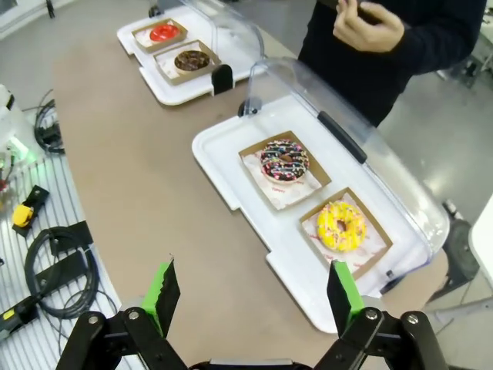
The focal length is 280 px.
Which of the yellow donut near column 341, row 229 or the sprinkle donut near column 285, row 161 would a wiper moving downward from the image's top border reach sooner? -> the sprinkle donut
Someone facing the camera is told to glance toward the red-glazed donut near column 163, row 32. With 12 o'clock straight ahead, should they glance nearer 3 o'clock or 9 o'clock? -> 3 o'clock
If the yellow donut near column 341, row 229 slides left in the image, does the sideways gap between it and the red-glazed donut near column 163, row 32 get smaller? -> yes
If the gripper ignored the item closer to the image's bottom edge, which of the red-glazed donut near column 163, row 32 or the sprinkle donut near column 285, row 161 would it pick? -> the red-glazed donut
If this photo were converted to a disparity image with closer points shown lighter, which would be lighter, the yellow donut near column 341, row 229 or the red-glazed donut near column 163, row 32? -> the yellow donut
